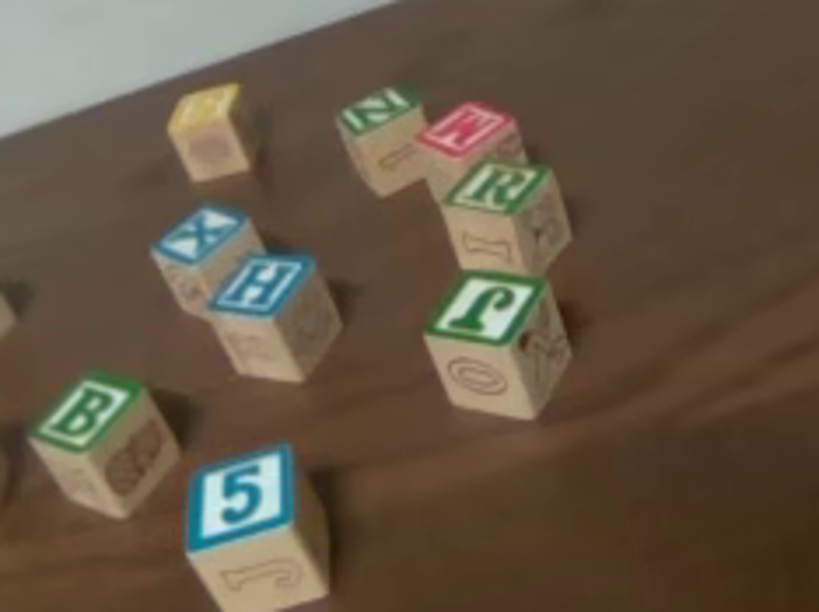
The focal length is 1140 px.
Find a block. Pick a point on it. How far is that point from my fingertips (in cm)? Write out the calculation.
Where the fingertips would meet: pixel (372, 583), depth ≈ 9.5 cm
Block: pixel (257, 533), depth ≈ 29.1 cm
Ahead = object depth − fingertip depth = 29.1 − 9.5 = 19.6 cm
Right of the fingertips ≈ -3.0 cm
Down from the fingertips ≈ 5.9 cm
Straight-line distance = √(ahead² + right² + down²) = √(19.6² + (-3.0)² + 5.9²) = 20.7 cm
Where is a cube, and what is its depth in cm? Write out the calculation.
Pixel: (498, 340)
Edge pixels: (428, 346), (568, 346)
Span in the image = 568 − 428 = 140 px
Physical span ≈ 4.2 cm
Distance from the camera = focal length × physical span / span in the image = 1140 × 4.2 / 140 = 34.2 cm
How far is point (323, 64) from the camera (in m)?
0.588
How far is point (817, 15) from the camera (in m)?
0.470
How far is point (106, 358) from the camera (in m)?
0.431
